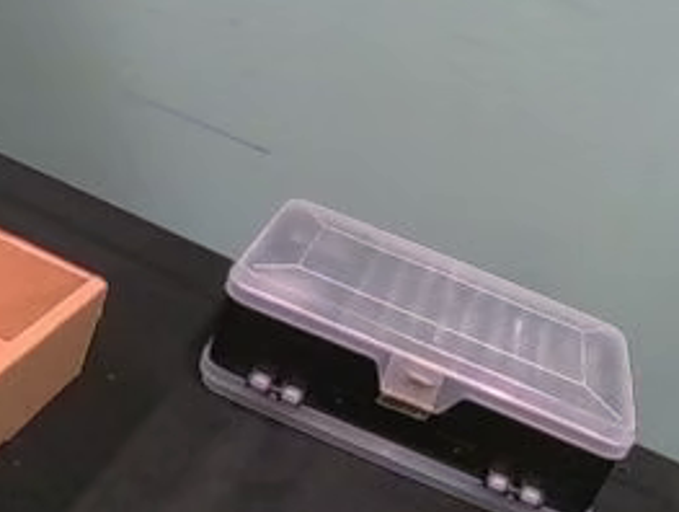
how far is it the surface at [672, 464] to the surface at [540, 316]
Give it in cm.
9.8

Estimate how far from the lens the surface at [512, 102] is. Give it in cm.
68.3

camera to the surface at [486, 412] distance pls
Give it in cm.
36.4

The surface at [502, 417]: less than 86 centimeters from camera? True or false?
True.

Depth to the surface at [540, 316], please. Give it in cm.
41.9

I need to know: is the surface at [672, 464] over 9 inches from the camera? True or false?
True.

